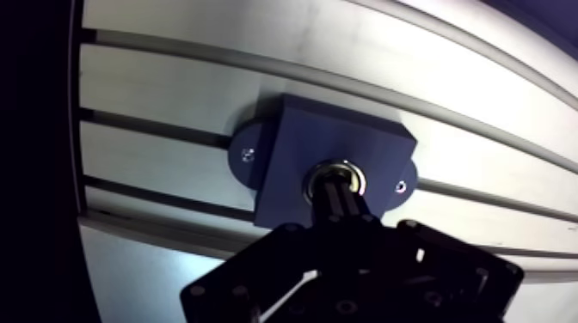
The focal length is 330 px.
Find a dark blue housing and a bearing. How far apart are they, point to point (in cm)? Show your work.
Dark blue housing: at (344, 137), depth ≈ 16.6 cm
Bearing: at (322, 171), depth ≈ 17.2 cm
Offset in the image plane ≈ 2.0 cm
Depth offset = 17.2 - 16.6 = 0.6 cm
Total distance = √(offset in the image plane² + depth offset²) = √(2.0² + 0.6²) = 2.1 cm
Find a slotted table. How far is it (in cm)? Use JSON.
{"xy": [172, 95], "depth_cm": 17.7}
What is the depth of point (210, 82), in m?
0.174
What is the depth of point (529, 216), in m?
0.230
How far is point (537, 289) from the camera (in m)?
0.271
